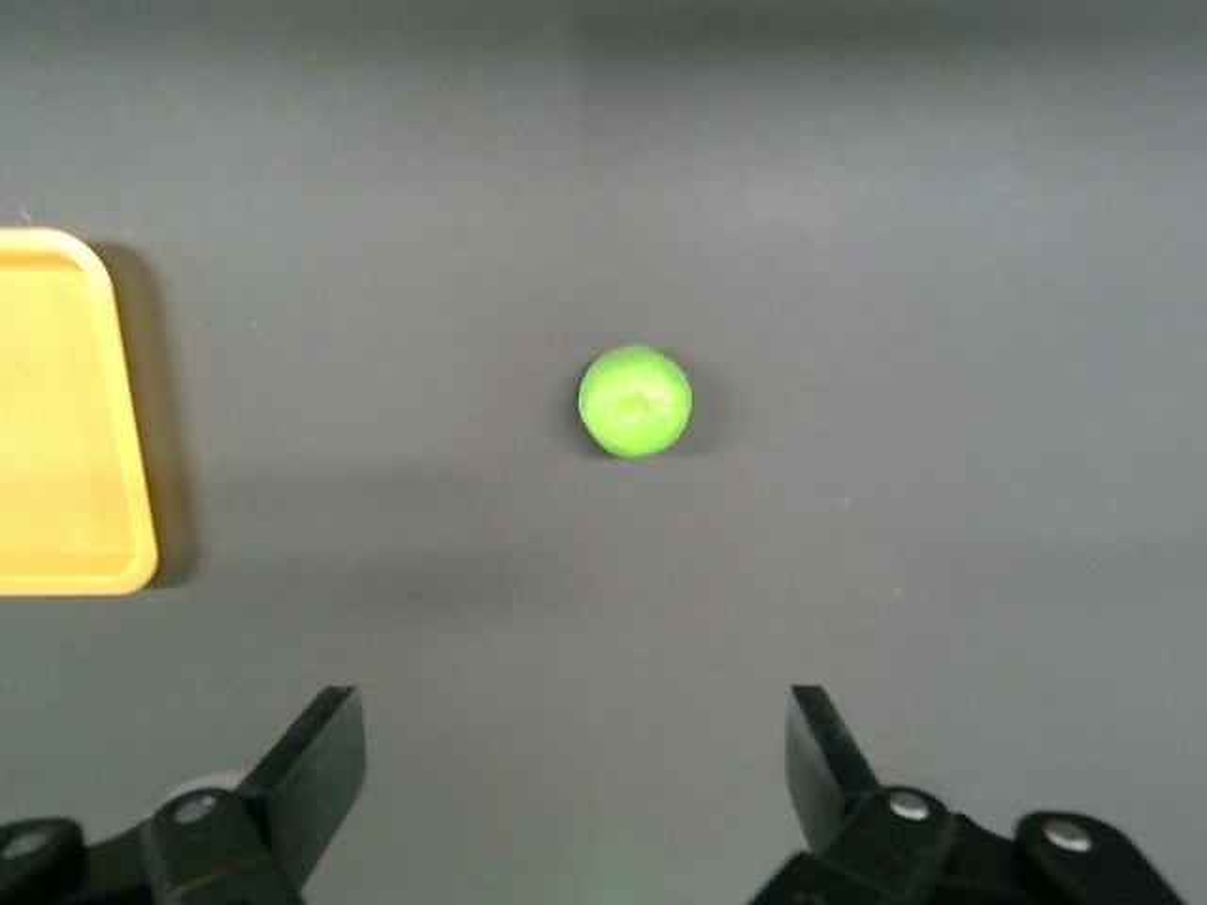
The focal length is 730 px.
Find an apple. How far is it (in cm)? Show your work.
Location: (634, 400)
Edges: (578, 400), (693, 400)
Apparent size = 693 - 578 = 115 px
True size ≈ 7.6 cm
Depth = focal length * true size / apparent size = 730 * 7.6 / 115 = 48.2 cm
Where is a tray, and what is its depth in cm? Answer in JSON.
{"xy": [76, 562], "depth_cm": 56.1}
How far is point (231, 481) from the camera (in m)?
0.557
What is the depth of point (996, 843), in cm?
10.4
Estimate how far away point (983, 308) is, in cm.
51.9
